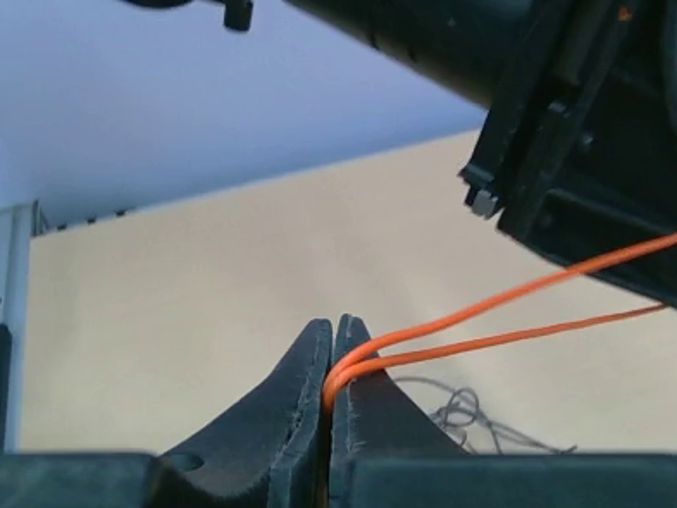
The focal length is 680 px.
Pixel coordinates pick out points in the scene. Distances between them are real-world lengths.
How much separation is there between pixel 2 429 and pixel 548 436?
1.192ft

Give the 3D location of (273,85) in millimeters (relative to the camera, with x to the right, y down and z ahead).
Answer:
(-67, -173, 701)

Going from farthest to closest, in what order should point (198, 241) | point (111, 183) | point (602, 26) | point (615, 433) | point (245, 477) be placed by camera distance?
point (111, 183) → point (198, 241) → point (615, 433) → point (602, 26) → point (245, 477)

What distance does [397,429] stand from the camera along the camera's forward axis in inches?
3.34

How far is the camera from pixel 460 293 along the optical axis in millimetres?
542

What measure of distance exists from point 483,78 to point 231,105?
523 millimetres

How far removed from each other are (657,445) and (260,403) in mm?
393

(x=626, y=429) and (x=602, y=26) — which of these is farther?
(x=626, y=429)

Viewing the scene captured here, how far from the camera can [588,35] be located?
180 mm

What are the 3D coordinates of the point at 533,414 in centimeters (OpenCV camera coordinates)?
(12.8, 10.5, 44.3)

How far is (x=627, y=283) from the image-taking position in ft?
0.696

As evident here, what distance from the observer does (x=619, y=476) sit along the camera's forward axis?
0.033 metres

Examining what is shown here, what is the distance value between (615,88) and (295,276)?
418 mm

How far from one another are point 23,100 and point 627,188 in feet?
1.967

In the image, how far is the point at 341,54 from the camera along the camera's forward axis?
702mm

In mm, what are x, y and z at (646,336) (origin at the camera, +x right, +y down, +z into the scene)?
(224, 60, 486)

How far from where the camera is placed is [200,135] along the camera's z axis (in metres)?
0.711

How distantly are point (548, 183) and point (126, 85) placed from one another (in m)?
0.550

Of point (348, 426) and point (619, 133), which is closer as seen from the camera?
point (348, 426)

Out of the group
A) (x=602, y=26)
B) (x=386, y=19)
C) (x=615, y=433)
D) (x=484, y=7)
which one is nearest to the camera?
(x=602, y=26)

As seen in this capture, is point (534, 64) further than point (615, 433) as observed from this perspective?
No

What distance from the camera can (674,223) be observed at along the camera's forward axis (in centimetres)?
19.6

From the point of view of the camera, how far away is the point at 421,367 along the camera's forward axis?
485 mm
